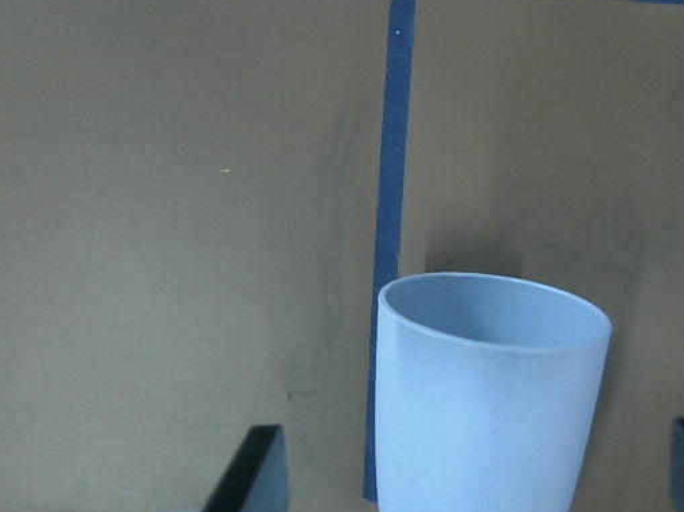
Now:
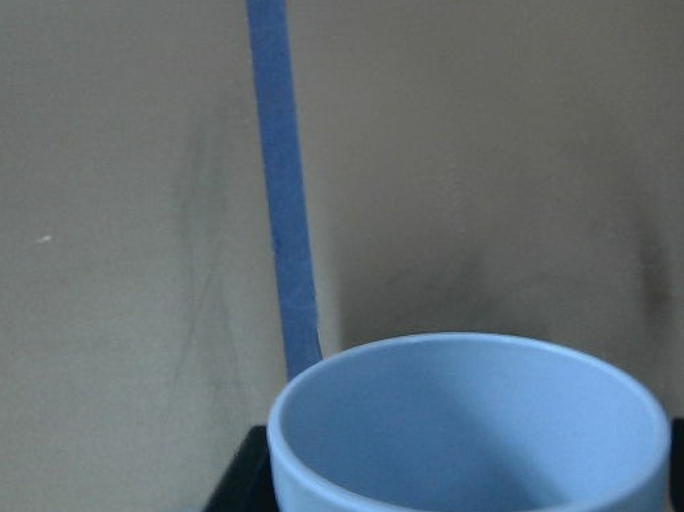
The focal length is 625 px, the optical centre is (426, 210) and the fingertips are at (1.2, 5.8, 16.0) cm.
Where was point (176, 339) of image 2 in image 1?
[303, 250]
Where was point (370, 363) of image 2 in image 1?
[430, 283]
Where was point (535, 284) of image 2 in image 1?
[544, 250]
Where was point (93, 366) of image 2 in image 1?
[248, 258]
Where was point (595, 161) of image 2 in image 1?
[597, 177]
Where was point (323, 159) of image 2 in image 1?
[421, 148]
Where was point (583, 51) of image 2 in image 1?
[600, 105]
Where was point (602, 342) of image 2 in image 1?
[581, 293]
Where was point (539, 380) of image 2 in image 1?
[539, 309]
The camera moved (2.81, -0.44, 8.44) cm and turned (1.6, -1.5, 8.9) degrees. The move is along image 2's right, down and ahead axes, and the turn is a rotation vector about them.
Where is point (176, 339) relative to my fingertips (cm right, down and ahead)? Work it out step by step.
Same point in image 1: (303, 250)
Lens distortion: small
Corrected for the turn = (303, 250) rotated by (-1.6, 1.5, -8.9) degrees = (329, 285)
Shift in x = 329 - 176 = 153 px
Pixels from centre = 329 - 426 = -97 px
Depth = (focal length * move right - pixels from centre * move ahead) / shift = (625 * 2.81 - (-97) * 8.44) / 153 = (1756.25 - (-818.68)) / 153 = 2574.93 / 153 = 16.8 cm
Right of the camera = (x - centre x) * depth / focal length = (176 - 426) * 16.8 / 625 = -6.7 cm
Down from the camera = (y - centre y) * depth / focal length = (339 - 210) * 16.8 / 625 = 3.5 cm
From the fingertips = (right, down, depth) - fingertips = (-6.7, 3.5, 16.8) - (1.2, 5.8, 16.0) = (-7.9, -2.3, 0.8) cm
Between the fingers? no
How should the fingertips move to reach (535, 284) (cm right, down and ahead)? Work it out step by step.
Same point in image 1: (544, 250)
Lens distortion: small
Corrected for the turn = (544, 250) rotated by (-1.6, 1.5, -8.9) degrees = (567, 248)
Shift in y = 248 - 284 = -36 px
Pixels from centre = 248 - 210 = 38 px
Depth = (focal length * move down - pixels from centre * move ahead) / shift = (625 * (-0.44) - 38 * 8.44) / (-36) = (-275 - 320.72) / (-36) = -595.72 / (-36) = 16.5 cm
Right of the camera = (x - centre x) * depth / focal length = (535 - 426) * 16.5 / 625 = 2.9 cm
Down from the camera = (y - centre y) * depth / focal length = (284 - 210) * 16.5 / 625 = 2.0 cm
From the fingertips = (right, down, depth) - fingertips = (2.9, 2.0, 16.5) - (1.2, 5.8, 16.0) = (1.7, -3.8, 0.5) cm
Between the fingers? no
